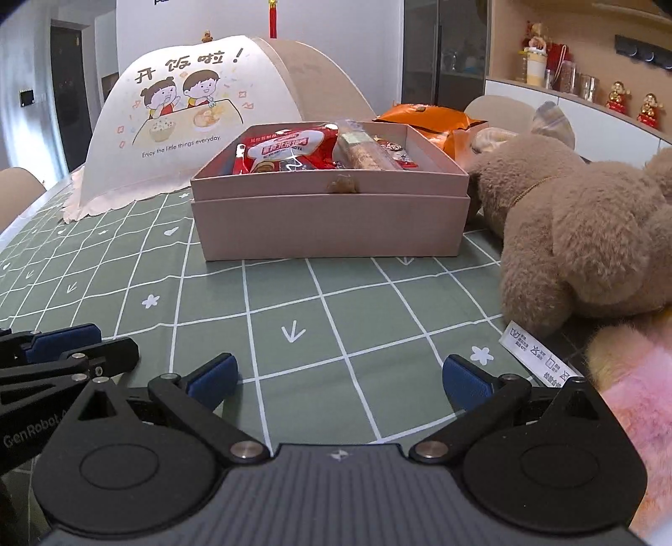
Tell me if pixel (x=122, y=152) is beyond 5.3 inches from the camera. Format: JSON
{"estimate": true}
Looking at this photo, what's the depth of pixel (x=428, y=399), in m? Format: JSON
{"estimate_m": 0.135}
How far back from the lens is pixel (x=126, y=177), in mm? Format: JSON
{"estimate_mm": 340}
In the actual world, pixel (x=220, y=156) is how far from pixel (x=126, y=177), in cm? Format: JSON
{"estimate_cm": 22.0}
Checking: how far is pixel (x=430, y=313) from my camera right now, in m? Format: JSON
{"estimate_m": 0.181}
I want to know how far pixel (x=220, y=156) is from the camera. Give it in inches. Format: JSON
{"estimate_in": 9.3}
